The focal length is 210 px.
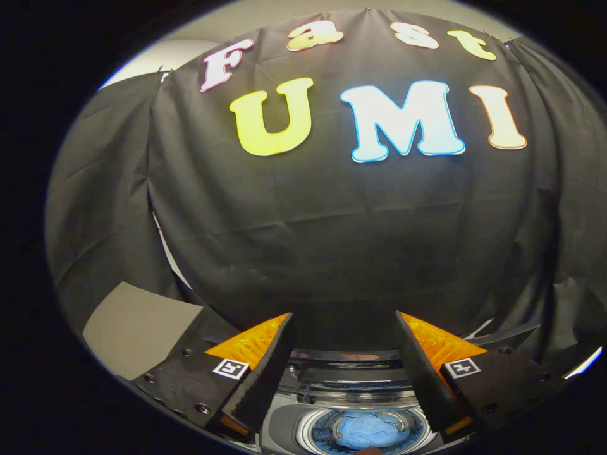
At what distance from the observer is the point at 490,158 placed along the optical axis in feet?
1.34

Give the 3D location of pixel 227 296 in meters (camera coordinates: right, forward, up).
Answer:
(-0.375, 0.886, -0.357)

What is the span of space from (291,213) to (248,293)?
0.46 meters

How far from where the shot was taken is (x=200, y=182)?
75.2 centimetres

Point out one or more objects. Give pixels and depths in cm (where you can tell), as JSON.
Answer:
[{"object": "flat grey board", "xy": [134, 325]}, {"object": "pale wall", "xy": [191, 50]}, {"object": "big black cloth", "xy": [343, 240], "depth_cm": 68.8}]

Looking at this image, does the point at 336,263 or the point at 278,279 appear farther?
the point at 278,279

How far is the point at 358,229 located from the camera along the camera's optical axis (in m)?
0.66

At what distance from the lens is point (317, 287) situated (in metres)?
0.77

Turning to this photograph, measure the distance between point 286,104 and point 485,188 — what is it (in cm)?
74.1

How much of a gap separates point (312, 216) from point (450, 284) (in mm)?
594

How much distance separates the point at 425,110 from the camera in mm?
446

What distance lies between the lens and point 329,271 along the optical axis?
738 mm

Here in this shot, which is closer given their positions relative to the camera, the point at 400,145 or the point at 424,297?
the point at 400,145

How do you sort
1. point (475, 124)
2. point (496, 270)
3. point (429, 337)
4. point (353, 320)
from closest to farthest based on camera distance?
point (429, 337) < point (475, 124) < point (496, 270) < point (353, 320)

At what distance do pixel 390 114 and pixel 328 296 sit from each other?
772 mm

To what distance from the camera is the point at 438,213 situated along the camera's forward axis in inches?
21.41

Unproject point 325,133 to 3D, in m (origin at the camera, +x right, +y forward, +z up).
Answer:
(0.056, 0.597, 0.346)

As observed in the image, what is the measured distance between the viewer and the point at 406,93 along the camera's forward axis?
1.477 ft
